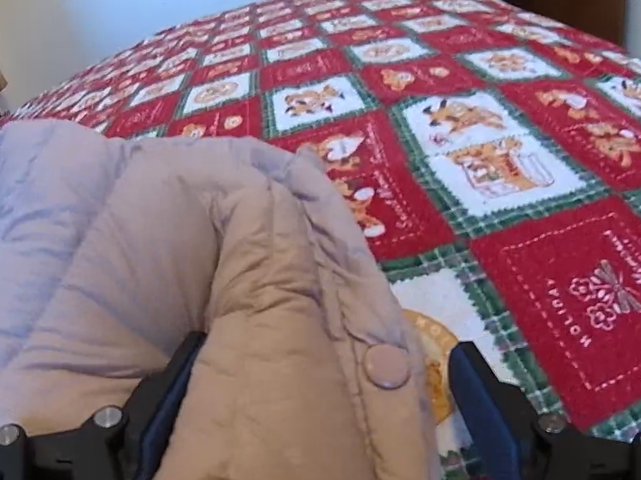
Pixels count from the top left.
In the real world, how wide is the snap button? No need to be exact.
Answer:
13 millimeters.
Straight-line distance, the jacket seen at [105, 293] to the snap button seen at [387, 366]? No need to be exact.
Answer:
90 millimeters.
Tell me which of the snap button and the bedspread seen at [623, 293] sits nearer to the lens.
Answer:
The snap button.
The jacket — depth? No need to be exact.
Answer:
107 millimeters.
